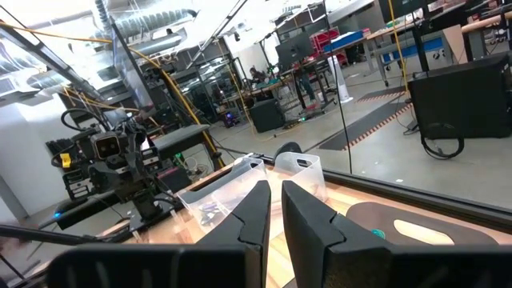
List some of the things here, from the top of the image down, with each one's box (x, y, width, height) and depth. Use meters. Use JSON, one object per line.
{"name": "black computer monitor", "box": [112, 23, 44, 96], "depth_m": 1.207}
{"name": "black computer monitor", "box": [276, 33, 38, 37], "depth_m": 4.112}
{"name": "black floor mat", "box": [356, 86, 49, 16], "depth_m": 3.948}
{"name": "black floor mat", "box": [318, 102, 94, 48], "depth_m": 3.100}
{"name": "clear plastic bin", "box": [269, 152, 58, 87], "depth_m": 0.459}
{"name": "clear plastic bin", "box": [178, 157, 89, 75], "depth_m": 0.580}

